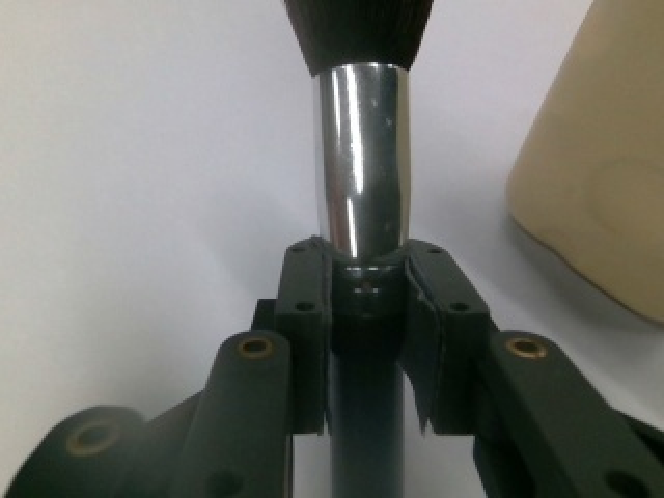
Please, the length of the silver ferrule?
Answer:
3.4 cm
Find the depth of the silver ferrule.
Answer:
7.8 cm
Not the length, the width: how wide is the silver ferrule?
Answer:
1.7 cm
